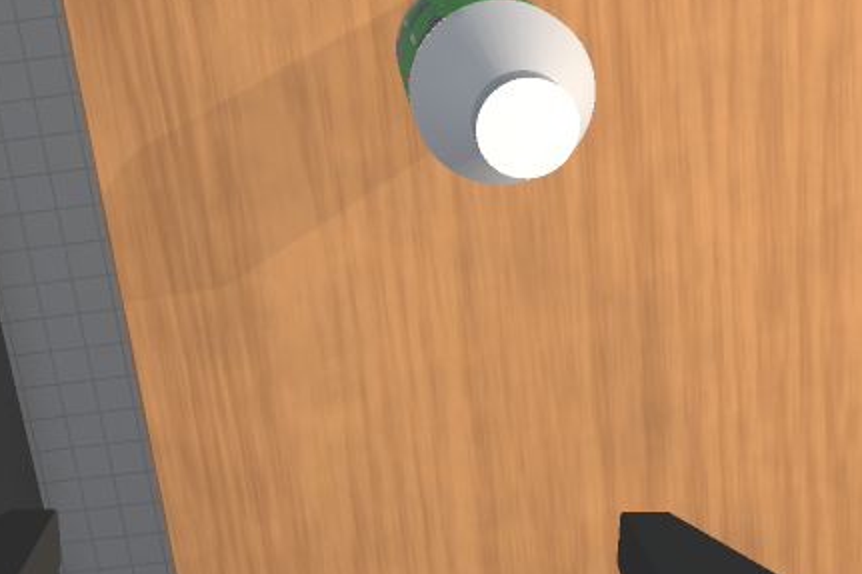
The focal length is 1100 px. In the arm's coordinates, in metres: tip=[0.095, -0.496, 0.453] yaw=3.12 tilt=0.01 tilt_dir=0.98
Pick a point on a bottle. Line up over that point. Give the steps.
Bottle: pixel (493, 81)
Going straight down, the gripper lands at: (341, 78)
Gap right in the image ~ 0.045 m
Gap up in the image ~ 0.025 m
Image right, in the arm's axes = (cos(yaw), sin(yaw)) = (cos(3.12), sin(3.12)) = (-1.000, 0.022)
Image up, in the arm's axes = (-sin(yaw), cos(yaw)) = (-0.022, -1.000)
Move = gap right * image right + gap up * image up = 0.045 * (-1.000, 0.022) + 0.025 * (-0.022, -1.000) = (-0.046, -0.024) m
New position = tip + move = (0.095, -0.496) + (-0.046, -0.024) = (0.049, -0.520) m
Length of the move = sqrt((-0.046)**2 + (-0.024)**2) = 0.052 m
Lined up already (within 0.02 m)? 0.052 >= 0.02, so no
